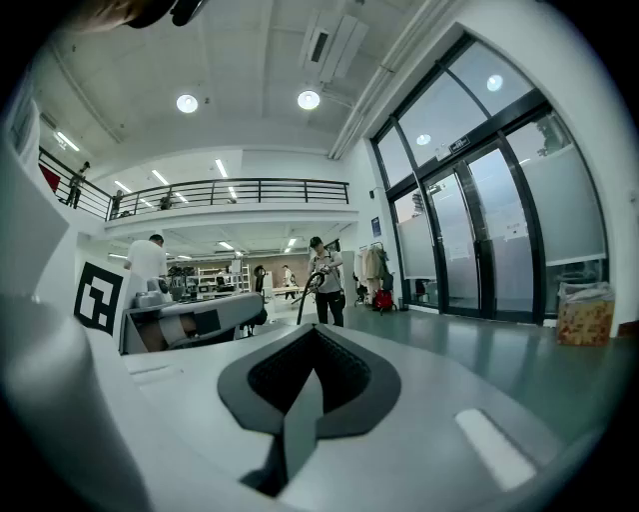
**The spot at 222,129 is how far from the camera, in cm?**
319.8cm

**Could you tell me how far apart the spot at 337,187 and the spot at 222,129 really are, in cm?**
384.3cm

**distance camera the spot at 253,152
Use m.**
3.675m

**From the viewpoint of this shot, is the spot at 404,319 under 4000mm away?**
Yes

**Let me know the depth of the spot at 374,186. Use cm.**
315.4cm

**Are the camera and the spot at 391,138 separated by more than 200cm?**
Yes

